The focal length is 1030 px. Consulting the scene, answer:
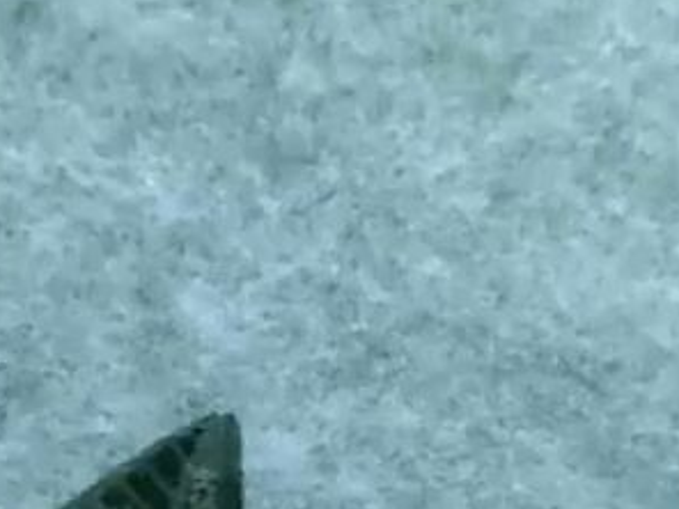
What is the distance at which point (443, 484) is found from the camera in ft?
0.416

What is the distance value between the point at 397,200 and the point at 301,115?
0.015 metres

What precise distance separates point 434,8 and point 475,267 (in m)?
0.032

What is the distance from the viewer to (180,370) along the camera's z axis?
0.124 m

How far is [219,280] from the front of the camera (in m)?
0.123

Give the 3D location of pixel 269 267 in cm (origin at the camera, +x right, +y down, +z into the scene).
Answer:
(-0.8, 0.2, 12.4)

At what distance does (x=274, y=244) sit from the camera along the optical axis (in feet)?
0.406

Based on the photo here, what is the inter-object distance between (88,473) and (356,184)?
4.7cm

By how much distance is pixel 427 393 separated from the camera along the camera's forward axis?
126mm

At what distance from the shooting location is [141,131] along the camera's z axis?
12.2 centimetres

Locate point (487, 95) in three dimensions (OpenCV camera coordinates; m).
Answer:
(0.018, -0.019, 0.125)

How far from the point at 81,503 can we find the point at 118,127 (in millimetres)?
44

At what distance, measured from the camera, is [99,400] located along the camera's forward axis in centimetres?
12.3

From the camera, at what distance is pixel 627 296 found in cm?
12.7

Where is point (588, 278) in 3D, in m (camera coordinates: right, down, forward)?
(0.030, 0.003, 0.127)

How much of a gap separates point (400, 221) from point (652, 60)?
0.036 m

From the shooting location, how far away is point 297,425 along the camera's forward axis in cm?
12.5
